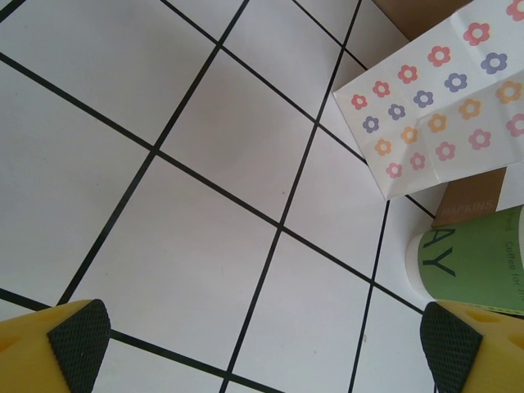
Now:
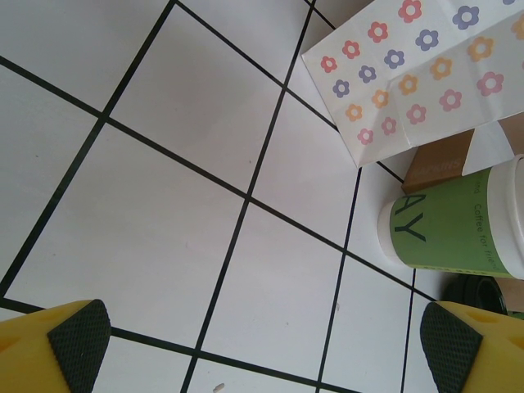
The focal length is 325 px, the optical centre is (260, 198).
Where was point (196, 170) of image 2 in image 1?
[233, 200]
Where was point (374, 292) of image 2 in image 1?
[402, 325]
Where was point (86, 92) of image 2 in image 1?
[141, 127]
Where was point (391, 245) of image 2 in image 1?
[419, 278]
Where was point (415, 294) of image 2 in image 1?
hidden
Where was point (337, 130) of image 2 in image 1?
[366, 163]
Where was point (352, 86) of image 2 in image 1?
[381, 122]
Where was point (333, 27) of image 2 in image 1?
[365, 67]
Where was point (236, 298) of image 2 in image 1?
[266, 324]
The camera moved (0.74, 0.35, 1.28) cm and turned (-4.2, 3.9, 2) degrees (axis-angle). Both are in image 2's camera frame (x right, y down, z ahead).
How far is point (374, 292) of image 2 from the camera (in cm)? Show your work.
Same point in image 1: (402, 325)
Lens distortion: small
Corrected for the turn = (402, 325) rotated by (4.2, -3.9, -2) degrees = (377, 291)
Parallax in x = 377 − 374 = 3 px, too small to triangulate
Estimated depth ≈ 27.7 cm
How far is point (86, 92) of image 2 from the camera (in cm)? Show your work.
Same point in image 1: (141, 127)
Lens distortion: small
Corrected for the turn = (141, 127) rotated by (4.2, -3.9, -2) degrees = (110, 104)
Parallax in x = 110 − 86 = 24 px
Pixels from centre = 110 − 260 = -150 px
Depth = (focal length × move right − pixels from centre × move ahead) / parallax = (325 × 0.74 − (-150) × 1.28) / 24 = (240.5 − (-192)) / 24 = 432.5 / 24 = 18.0 cm
